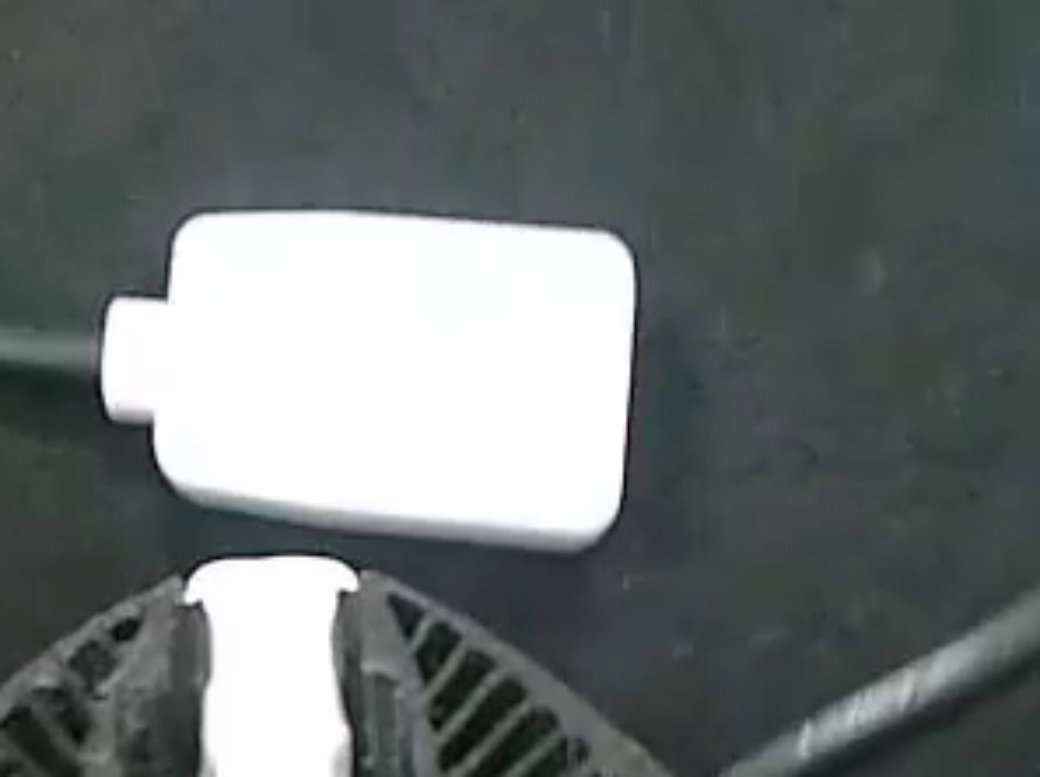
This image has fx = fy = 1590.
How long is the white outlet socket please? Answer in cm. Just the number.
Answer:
6
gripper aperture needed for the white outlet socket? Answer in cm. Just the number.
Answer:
3
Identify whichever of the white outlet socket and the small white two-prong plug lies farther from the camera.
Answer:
white outlet socket
